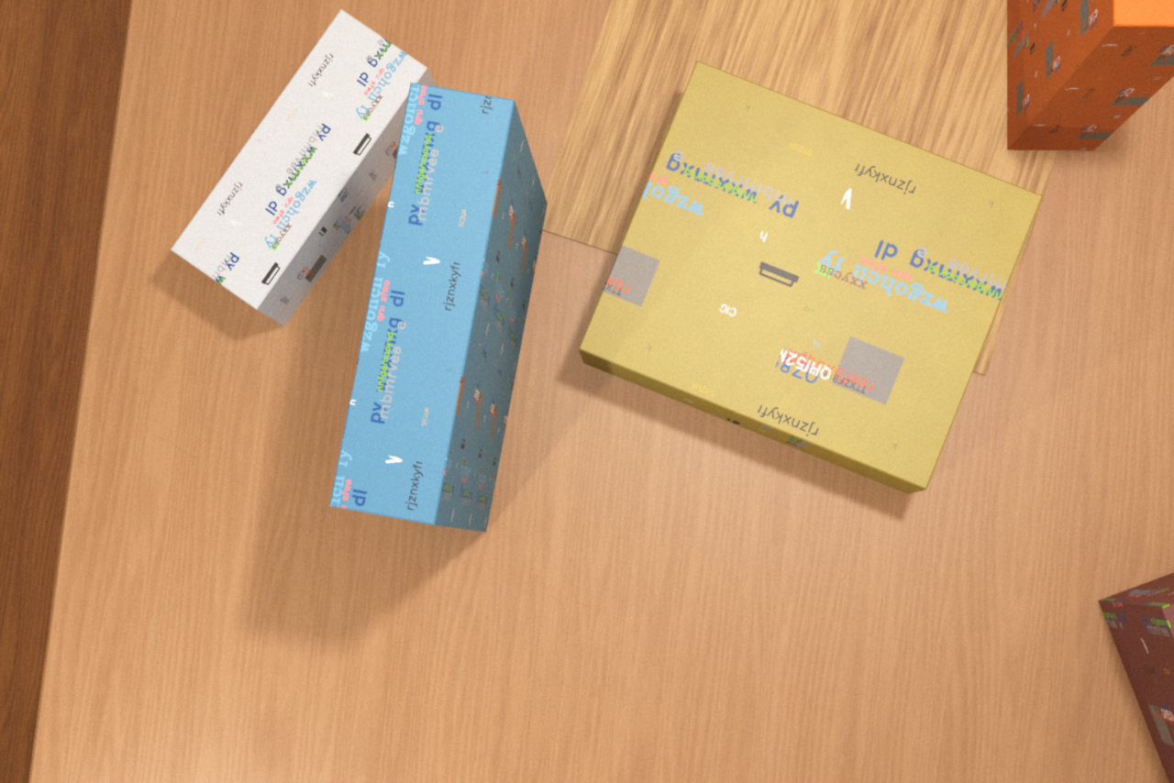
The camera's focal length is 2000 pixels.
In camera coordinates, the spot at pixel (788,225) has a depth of 1.16 m.
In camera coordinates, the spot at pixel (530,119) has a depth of 1.26 m.
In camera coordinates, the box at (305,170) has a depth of 1.17 m.
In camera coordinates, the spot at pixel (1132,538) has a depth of 1.23 m.
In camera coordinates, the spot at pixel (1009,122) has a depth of 1.24 m.
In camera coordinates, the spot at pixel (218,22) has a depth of 1.27 m.
